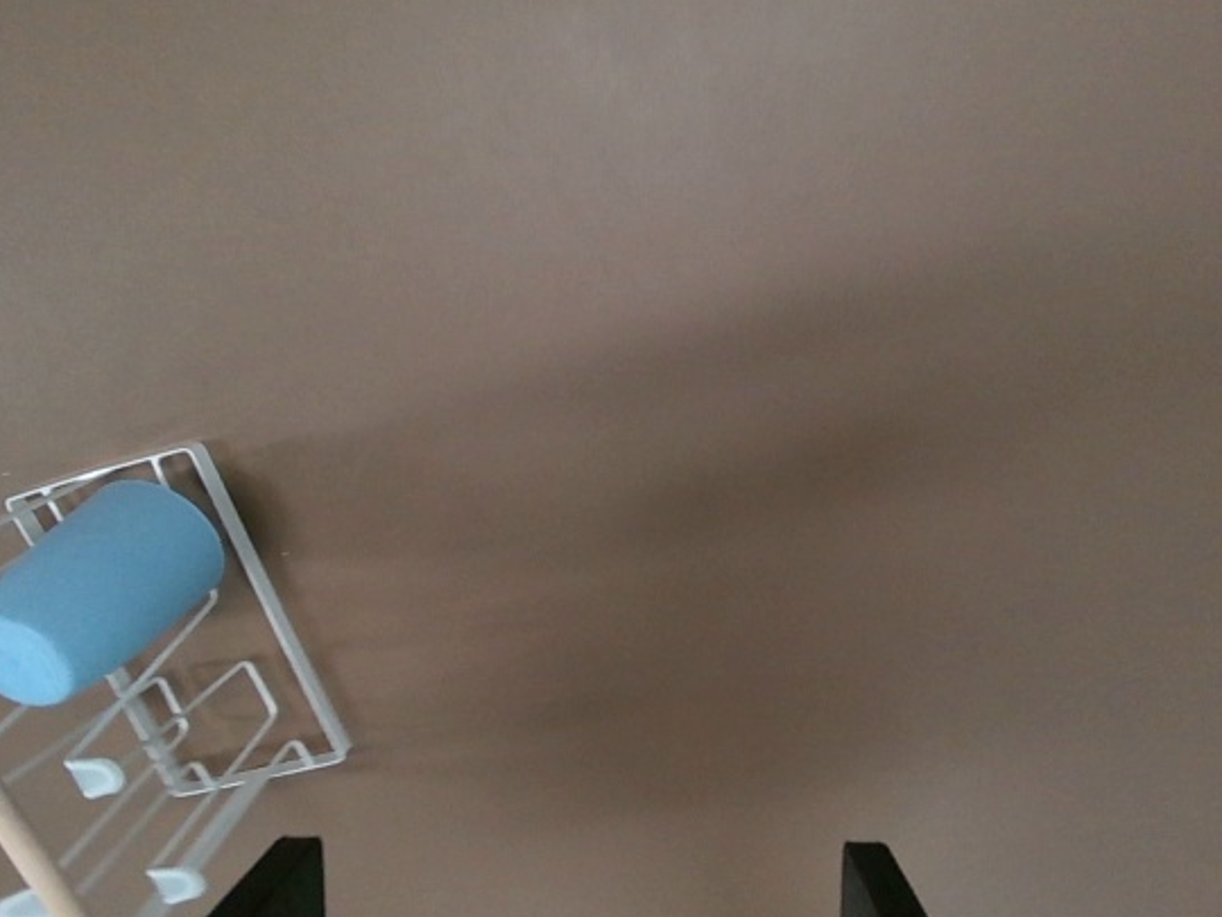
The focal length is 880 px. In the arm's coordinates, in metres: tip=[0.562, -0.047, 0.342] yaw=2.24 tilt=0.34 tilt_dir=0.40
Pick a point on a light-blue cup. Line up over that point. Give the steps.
Light-blue cup: at (130, 560)
Where the gripper would land: (680, 383)
Offset right in the image ≈ -0.267 m
Offset up in the image ≈ -0.063 m
Image right, in the arm's axes = (cos(yaw), sin(yaw)) = (cos(2.24), sin(2.24)) = (-0.620, 0.784)
Image up, in the arm's axes = (-sin(yaw), cos(yaw)) = (-0.784, -0.620)
Move = offset right × image right + offset up × image up = -0.267 × (-0.620, 0.784) + (-0.063) × (-0.784, -0.620) = (0.215, -0.170) m
New position = tip + move = (0.562, -0.047) + (0.215, -0.170) = (0.777, -0.217) m
Distance to move = √(0.215² + (-0.170)²) = 0.274 m
Lined up before moving (within 0.02 m)? 0.274 ≥ 0.02, so no
